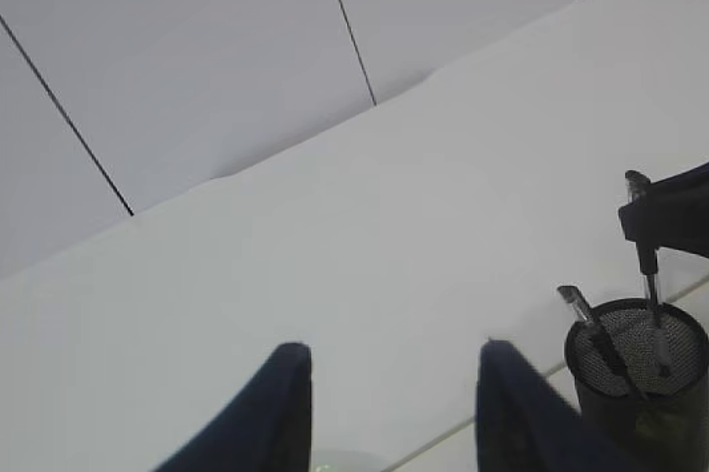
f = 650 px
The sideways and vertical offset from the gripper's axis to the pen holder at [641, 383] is 16.5 centimetres to the right and 18.2 centimetres down.
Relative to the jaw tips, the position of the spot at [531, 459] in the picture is lower.
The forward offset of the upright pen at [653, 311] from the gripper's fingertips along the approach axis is 27.2 centimetres.
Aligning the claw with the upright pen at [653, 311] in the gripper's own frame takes 17.0 centimetres to the right and 13.5 centimetres down.
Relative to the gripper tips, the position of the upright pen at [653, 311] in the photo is higher.
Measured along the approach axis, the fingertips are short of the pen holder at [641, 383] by 26.1 centimetres.
